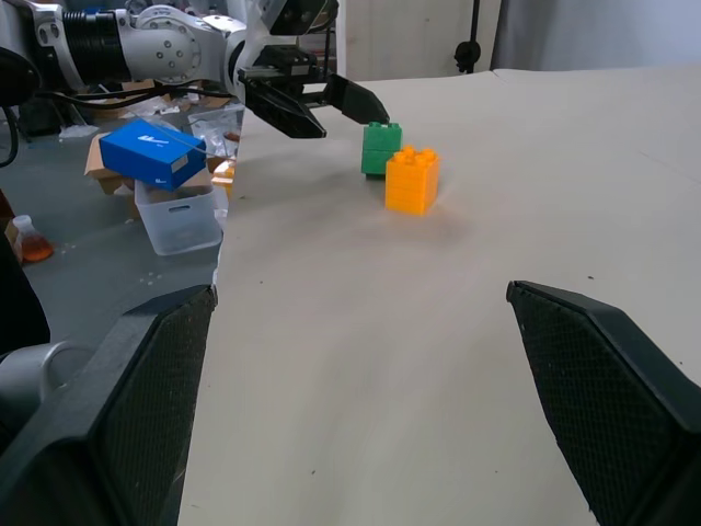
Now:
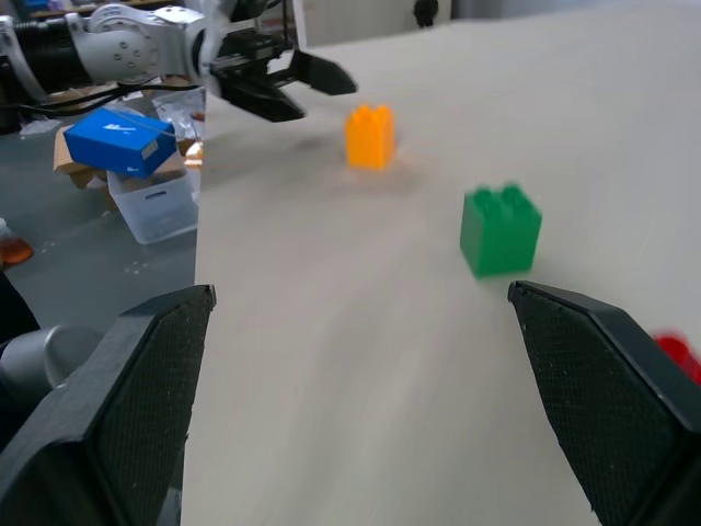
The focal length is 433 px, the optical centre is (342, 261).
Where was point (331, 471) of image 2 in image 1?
out of view
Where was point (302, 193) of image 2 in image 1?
[334, 232]
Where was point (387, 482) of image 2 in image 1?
out of view
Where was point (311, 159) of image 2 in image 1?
[346, 196]
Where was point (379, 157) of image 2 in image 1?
[419, 202]
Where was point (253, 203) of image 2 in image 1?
[281, 238]
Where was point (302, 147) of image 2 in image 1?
[338, 182]
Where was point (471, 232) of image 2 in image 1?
hidden
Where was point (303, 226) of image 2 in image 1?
[333, 270]
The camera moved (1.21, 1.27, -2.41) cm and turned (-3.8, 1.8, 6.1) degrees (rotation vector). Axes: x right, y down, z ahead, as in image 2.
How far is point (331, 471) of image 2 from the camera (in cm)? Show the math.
Same point in image 1: out of view, so can't triangulate
Depth by eye: about 16.6 cm
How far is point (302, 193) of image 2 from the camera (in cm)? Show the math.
Same point in image 1: (334, 232)
Lens distortion: small
Corrected for the turn = (334, 232) rotated by (3.8, -1.8, -6.1) degrees = (316, 205)
Parallax in x = 316 - 302 = 14 px
Pixels from centre = 316 - 342 = -26 px
Depth = (focal length * move right - pixels from centre * move ahead) / parallax = (433 * 1.21 - (-26) * (-2.41)) / 14 = (523.93 - 62.66) / 14 = 461.27 / 14 = 32.9 cm
